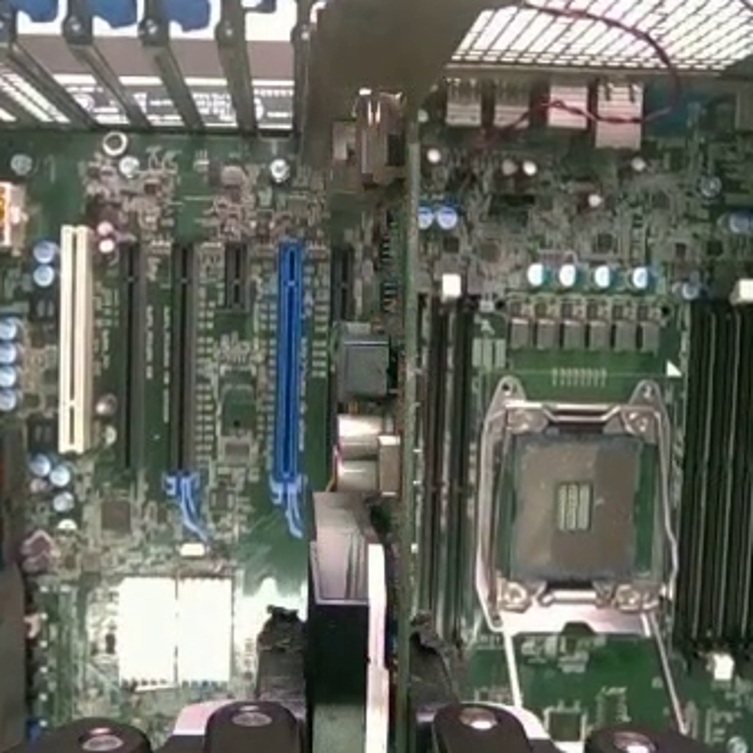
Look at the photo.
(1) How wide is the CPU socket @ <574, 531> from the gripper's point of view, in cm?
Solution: 7.6
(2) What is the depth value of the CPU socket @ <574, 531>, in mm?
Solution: 352
